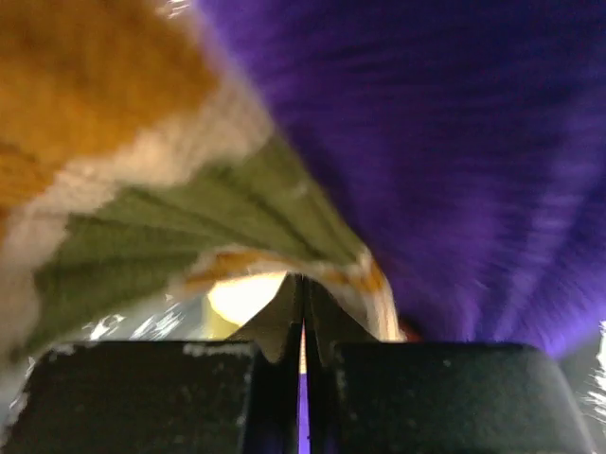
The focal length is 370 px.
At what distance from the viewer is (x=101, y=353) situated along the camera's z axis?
0.034 meters

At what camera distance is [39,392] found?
3.2cm

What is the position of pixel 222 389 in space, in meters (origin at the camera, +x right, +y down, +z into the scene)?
(-0.007, 0.014, 0.032)

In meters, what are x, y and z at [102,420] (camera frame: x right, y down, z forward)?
(-0.017, 0.016, 0.030)

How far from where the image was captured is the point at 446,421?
0.099 ft

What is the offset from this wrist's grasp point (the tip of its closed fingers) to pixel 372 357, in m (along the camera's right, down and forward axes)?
(0.008, -0.008, -0.116)

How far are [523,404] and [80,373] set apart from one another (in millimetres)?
38

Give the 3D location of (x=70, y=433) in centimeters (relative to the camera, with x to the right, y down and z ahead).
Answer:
(-1.9, 1.6, 3.0)

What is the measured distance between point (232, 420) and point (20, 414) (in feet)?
0.059

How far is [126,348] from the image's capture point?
34 mm

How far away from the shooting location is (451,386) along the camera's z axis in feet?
0.105

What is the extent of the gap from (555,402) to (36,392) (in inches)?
1.77

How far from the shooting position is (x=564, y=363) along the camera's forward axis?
289 millimetres

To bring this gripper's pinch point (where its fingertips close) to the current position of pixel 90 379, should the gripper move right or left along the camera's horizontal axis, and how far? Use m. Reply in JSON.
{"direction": "left", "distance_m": 0.017}

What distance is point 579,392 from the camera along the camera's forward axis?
28.4 centimetres

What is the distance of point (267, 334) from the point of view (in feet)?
0.274

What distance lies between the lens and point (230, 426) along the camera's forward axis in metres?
0.031

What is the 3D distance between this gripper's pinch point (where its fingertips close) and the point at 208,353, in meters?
0.116
